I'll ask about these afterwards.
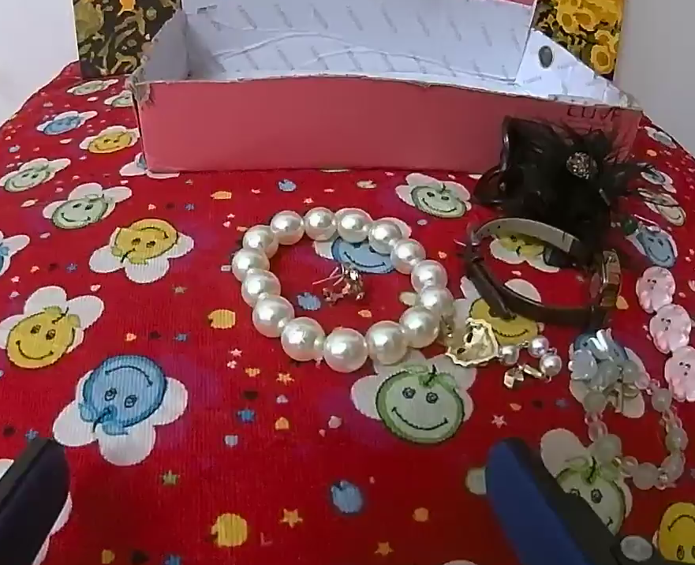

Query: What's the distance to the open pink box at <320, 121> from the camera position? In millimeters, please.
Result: 214 mm
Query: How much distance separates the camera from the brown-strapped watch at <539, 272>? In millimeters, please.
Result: 193 mm
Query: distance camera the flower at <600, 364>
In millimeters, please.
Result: 151 mm
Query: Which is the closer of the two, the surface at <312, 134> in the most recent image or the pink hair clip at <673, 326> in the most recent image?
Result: the pink hair clip at <673, 326> in the most recent image
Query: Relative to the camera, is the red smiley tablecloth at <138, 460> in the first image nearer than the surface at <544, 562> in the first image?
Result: no
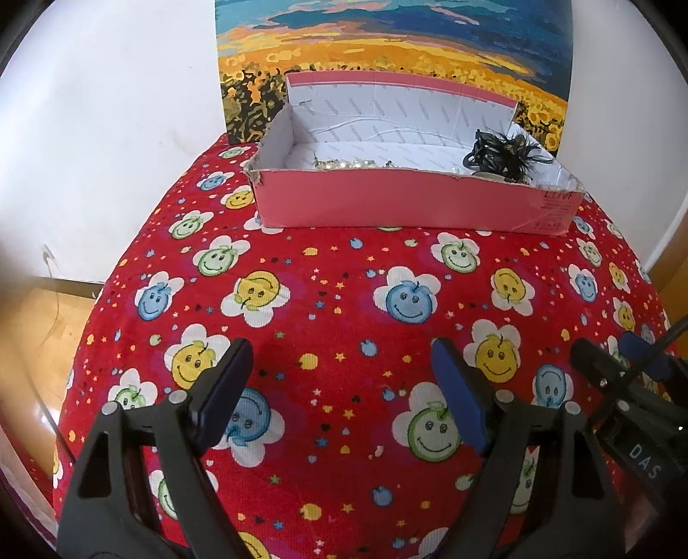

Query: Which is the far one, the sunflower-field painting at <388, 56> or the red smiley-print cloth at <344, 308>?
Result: the sunflower-field painting
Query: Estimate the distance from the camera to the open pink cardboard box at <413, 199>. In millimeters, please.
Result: 161 mm
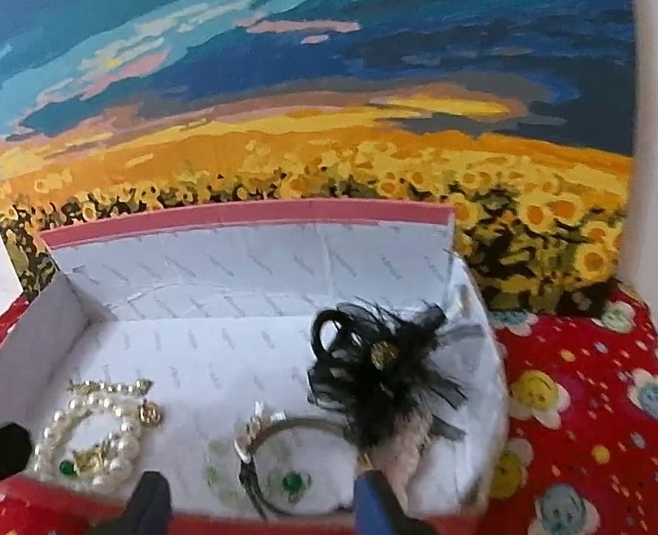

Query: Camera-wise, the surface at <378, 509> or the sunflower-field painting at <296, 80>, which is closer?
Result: the surface at <378, 509>
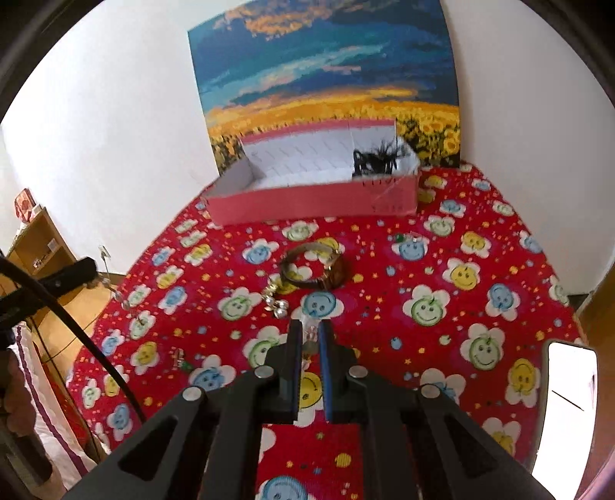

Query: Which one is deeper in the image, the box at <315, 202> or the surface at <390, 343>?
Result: the box at <315, 202>
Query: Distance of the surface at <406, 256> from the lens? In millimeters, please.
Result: 211 mm
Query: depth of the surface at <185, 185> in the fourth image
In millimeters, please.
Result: 577 mm
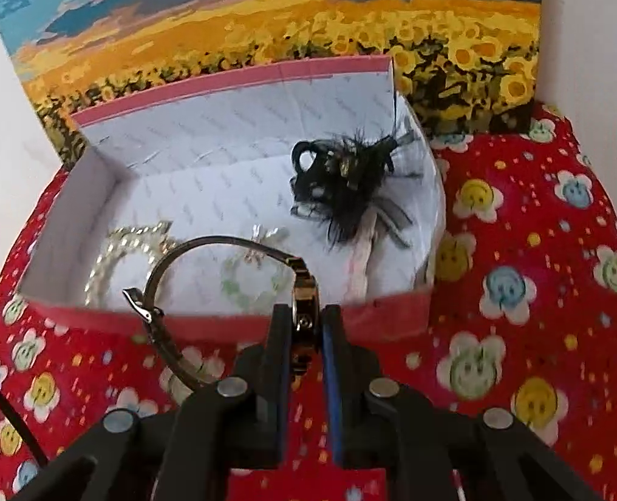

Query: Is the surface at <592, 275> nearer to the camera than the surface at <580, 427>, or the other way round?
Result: the surface at <580, 427>
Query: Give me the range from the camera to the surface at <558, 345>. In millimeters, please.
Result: 173 mm
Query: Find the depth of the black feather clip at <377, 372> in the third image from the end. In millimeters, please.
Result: 206 mm
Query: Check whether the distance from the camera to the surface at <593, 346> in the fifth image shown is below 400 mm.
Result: yes
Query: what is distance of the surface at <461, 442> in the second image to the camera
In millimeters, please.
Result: 92 mm
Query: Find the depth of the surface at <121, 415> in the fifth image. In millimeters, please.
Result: 67 mm
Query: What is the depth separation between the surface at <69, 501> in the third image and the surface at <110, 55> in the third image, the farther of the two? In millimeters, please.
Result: 88 mm
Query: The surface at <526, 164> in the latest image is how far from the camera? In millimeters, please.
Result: 253 mm
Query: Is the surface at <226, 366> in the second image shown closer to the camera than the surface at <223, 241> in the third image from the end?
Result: yes
